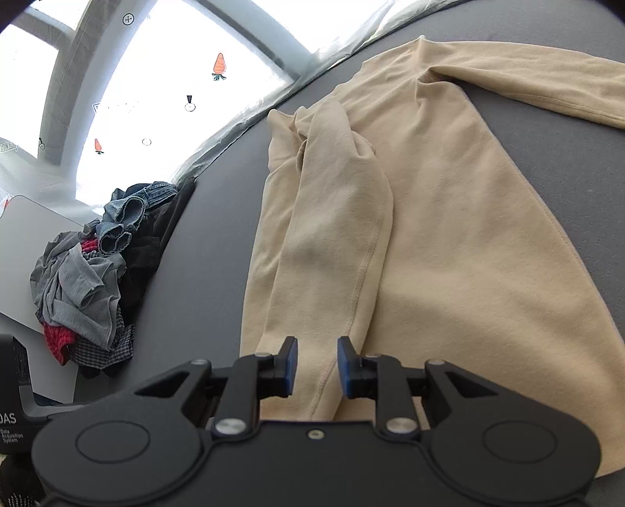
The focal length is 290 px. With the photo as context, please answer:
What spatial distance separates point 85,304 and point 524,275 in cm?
73.1

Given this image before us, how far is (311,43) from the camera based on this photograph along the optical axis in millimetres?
418

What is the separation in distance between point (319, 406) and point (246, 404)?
92mm

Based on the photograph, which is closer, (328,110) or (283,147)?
(328,110)

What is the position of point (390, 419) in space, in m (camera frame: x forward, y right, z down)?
(0.058, 0.016, 0.034)

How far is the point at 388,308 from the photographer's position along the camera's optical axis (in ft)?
0.57

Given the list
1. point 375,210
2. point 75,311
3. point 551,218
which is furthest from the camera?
point 75,311

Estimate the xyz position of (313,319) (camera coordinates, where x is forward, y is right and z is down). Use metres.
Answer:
(0.198, -0.003, 0.034)

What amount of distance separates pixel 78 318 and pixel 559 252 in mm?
759

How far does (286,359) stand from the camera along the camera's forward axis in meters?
0.10

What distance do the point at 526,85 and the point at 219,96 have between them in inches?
23.39

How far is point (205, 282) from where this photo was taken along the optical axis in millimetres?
392

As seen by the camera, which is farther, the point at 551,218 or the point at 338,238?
the point at 338,238

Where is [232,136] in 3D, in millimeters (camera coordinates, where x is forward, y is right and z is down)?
(611, -204, -316)

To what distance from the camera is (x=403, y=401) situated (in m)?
0.07

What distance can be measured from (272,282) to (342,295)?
88mm

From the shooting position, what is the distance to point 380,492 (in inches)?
1.51

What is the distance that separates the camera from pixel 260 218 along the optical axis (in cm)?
32.5

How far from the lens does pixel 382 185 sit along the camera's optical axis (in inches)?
8.05

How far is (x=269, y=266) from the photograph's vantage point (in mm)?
265

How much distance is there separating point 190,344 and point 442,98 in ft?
1.35

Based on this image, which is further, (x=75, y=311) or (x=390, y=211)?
(x=75, y=311)

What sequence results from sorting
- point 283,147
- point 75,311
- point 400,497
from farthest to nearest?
point 75,311 → point 283,147 → point 400,497
